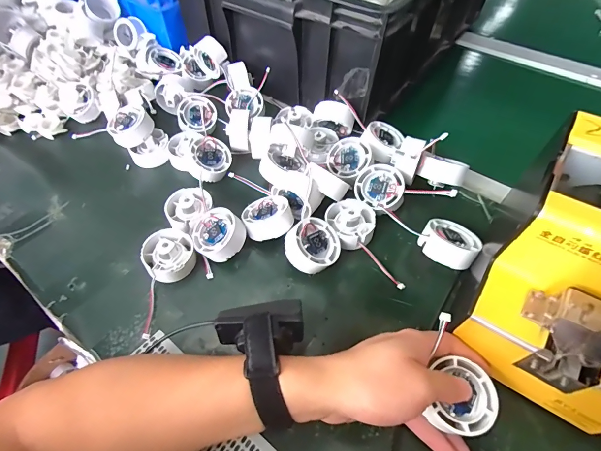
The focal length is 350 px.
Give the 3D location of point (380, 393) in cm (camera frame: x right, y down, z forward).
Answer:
(5.1, 11.0, 23.6)

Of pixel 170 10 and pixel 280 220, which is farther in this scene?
pixel 170 10

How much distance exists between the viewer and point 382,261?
380 mm

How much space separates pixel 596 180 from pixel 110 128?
1.663 ft

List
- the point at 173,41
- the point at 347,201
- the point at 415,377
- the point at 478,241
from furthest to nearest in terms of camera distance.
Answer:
the point at 173,41 → the point at 347,201 → the point at 478,241 → the point at 415,377

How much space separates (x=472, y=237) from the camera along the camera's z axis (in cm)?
37.8

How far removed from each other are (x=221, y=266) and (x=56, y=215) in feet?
0.745

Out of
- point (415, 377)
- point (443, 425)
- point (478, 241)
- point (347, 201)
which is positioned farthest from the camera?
point (347, 201)

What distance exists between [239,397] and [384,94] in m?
0.439

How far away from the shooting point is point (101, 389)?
24.2cm

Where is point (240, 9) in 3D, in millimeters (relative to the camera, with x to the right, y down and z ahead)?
(-78, -280, 450)

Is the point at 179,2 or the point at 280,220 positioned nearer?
the point at 280,220

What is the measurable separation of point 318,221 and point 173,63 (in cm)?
39.2

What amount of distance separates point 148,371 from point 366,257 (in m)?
0.238

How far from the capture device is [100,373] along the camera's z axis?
0.825ft

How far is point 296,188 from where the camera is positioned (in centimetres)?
39.0

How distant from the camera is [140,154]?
1.510 ft

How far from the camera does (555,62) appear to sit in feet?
2.028

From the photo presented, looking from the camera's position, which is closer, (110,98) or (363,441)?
(363,441)

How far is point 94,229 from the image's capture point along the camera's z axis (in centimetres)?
40.2

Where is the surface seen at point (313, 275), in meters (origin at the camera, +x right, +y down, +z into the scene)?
(0.012, 0.053, 0.376)

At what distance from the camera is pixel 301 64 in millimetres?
475

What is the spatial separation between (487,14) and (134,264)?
124.9 cm
